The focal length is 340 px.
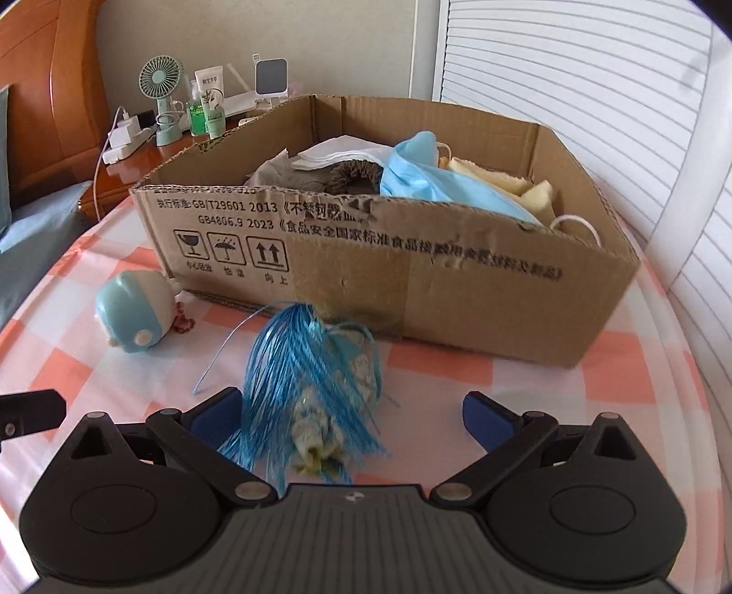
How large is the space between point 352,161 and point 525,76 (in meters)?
0.47

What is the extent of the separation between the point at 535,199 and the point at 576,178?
0.03 metres

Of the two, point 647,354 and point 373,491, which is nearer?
point 373,491

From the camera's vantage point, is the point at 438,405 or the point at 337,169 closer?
the point at 438,405

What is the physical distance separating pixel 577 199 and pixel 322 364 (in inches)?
7.26

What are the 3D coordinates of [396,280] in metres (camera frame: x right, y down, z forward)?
(0.018, -0.014, 0.146)

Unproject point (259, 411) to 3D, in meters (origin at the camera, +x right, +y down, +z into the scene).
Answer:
(-0.039, 0.040, 0.131)

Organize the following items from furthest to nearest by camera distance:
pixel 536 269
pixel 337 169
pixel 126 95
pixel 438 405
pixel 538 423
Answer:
pixel 126 95 → pixel 337 169 → pixel 438 405 → pixel 536 269 → pixel 538 423

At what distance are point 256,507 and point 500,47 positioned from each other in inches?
28.99

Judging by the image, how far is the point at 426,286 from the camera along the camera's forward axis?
14.3cm

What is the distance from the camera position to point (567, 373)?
0.16 meters

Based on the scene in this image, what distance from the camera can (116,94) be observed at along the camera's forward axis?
61.4cm

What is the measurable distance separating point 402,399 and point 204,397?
0.10 metres

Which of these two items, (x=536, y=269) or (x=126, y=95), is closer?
(x=536, y=269)

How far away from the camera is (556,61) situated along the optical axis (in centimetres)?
34.4

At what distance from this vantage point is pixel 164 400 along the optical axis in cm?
15.3

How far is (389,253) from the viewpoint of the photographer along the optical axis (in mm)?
136

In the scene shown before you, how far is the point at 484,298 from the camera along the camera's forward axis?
13.9 centimetres

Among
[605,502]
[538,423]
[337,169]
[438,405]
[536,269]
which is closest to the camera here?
[605,502]

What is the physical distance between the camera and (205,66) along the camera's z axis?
64.9 centimetres

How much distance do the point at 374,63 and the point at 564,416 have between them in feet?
3.04

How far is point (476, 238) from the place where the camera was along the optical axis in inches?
4.73

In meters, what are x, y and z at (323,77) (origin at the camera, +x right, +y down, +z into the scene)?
(-0.085, -0.619, 0.745)
